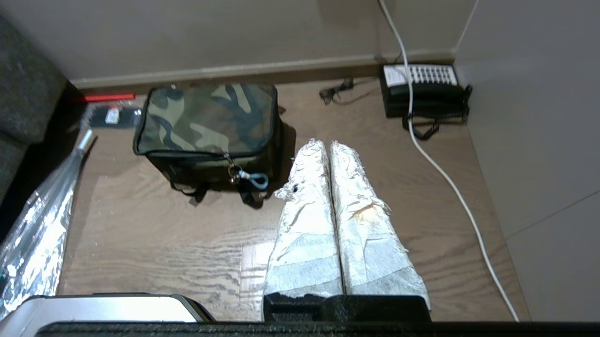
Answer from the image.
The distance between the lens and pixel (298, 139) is 843 millimeters.
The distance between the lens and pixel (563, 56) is 483 millimeters.
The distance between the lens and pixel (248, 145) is 655 millimeters.
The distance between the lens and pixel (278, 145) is 749 millimeters.
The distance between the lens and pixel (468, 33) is 772 millimeters.
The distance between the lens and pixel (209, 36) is 786 millimeters.
